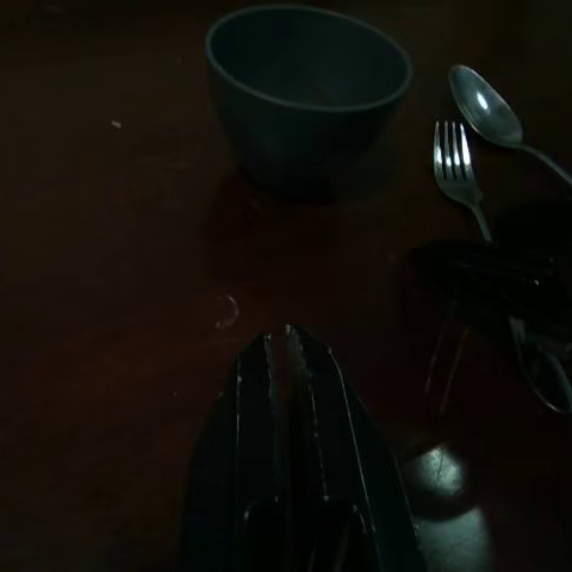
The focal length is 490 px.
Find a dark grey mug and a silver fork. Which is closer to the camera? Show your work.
Dark grey mug: pixel (309, 80), depth ≈ 28.2 cm
Silver fork: pixel (545, 374), depth ≈ 22.0 cm
Compare the depths: 22.0 < 28.2
Answer: silver fork
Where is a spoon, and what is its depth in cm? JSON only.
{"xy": [484, 107], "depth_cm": 33.3}
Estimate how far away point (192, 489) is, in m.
0.070
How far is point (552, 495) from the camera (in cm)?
18.8
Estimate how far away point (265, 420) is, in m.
0.078
